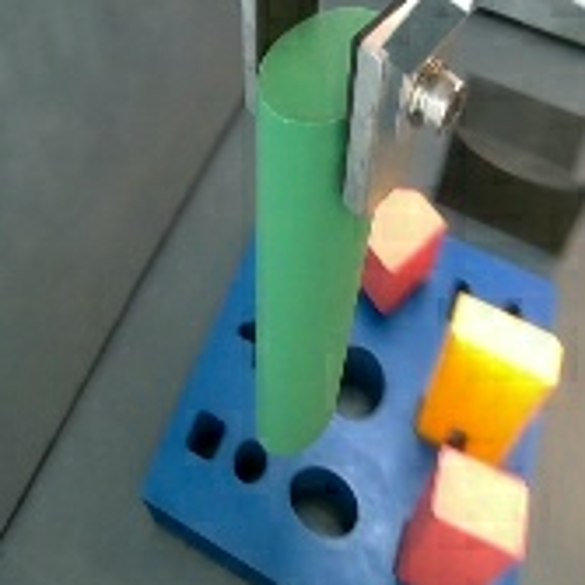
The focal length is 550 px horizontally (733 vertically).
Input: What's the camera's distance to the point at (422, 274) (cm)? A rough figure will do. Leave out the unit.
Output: 40
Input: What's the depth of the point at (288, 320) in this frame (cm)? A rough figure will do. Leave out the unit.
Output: 19
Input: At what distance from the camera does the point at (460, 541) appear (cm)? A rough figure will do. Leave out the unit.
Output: 26
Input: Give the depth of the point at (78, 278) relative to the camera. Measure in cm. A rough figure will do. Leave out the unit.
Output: 44
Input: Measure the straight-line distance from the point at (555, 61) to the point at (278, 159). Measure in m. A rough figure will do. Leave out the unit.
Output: 0.57
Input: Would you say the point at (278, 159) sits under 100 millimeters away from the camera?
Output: nope
